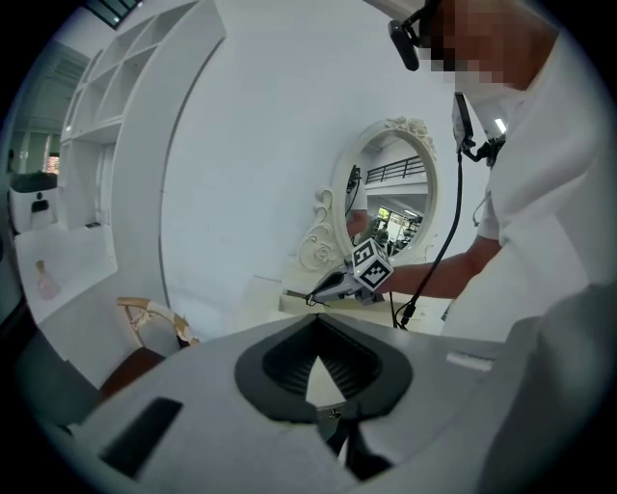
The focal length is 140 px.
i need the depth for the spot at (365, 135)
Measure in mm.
Approximately 443 mm.
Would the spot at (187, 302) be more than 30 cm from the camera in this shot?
yes
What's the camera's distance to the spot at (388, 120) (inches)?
About 16.9 in from the camera.
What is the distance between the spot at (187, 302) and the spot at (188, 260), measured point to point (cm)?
Just about 27.3 cm.
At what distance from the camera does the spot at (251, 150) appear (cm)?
The depth is 46.3 cm.
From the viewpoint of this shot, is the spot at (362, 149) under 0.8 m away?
yes
